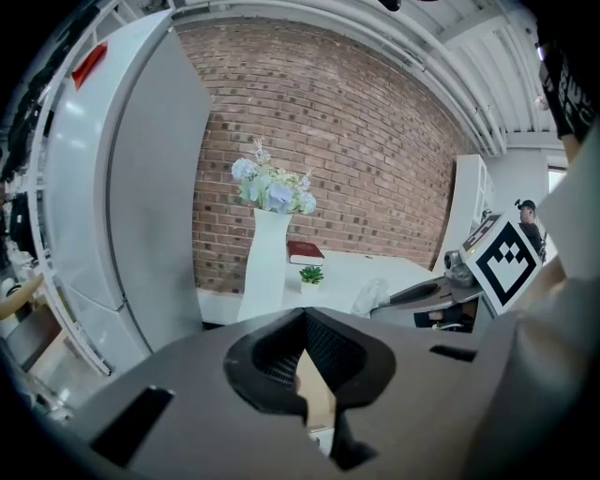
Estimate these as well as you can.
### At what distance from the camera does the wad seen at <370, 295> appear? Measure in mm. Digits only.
167

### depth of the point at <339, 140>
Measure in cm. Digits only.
76.1

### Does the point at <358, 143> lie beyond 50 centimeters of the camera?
yes

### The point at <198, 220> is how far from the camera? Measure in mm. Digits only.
728

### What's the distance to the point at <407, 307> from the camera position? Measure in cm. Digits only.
12.9

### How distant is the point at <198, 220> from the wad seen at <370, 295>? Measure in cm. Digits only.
91.7

